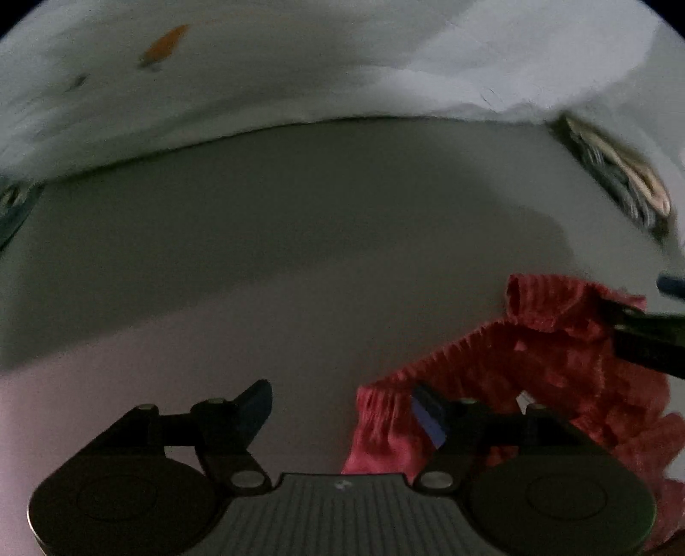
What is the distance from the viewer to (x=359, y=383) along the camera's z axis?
0.200 m

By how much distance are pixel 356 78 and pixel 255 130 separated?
0.140 metres

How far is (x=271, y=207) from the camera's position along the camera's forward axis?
273 mm

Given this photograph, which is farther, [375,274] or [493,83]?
[493,83]

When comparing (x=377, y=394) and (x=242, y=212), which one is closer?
(x=377, y=394)

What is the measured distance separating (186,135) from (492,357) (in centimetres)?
41.0

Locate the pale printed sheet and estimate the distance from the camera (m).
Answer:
[266,72], 0.286 m

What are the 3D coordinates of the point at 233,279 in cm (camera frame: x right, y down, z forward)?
(-8.5, -1.9, 23.4)

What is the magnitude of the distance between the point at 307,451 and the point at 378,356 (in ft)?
0.252

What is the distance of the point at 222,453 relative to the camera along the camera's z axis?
69mm

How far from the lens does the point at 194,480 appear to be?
0.056 metres

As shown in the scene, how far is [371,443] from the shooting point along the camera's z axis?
0.160 m

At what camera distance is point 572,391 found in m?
0.185

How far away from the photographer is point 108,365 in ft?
0.629

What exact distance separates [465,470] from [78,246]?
1.217 ft

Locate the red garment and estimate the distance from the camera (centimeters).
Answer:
(535,355), 20.4 centimeters

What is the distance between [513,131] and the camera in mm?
389

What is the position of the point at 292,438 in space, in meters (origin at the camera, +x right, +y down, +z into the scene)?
(-0.031, 0.081, 0.180)

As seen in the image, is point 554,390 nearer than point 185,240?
Yes
